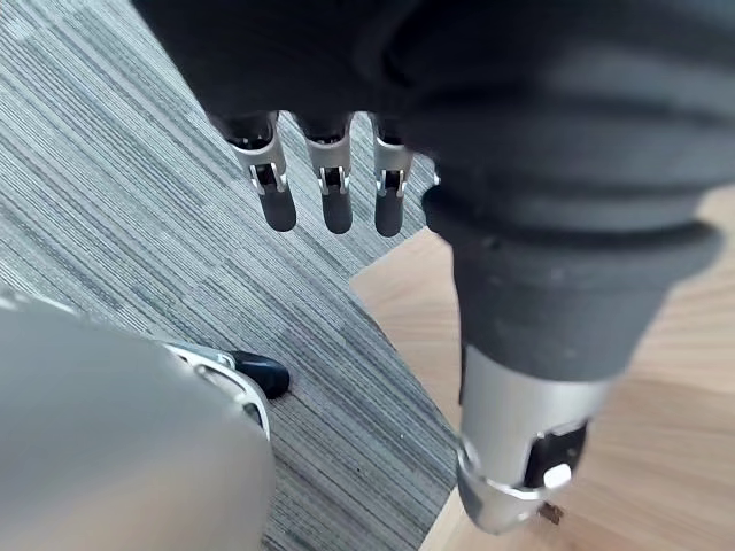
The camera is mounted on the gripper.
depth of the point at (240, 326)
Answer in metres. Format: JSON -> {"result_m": 0.582}
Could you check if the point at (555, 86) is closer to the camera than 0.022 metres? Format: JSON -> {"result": false}
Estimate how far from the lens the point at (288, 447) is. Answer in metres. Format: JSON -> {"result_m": 0.576}
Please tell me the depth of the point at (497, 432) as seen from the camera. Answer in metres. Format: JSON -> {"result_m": 0.061}
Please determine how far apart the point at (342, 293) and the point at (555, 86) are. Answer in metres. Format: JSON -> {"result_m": 0.624}
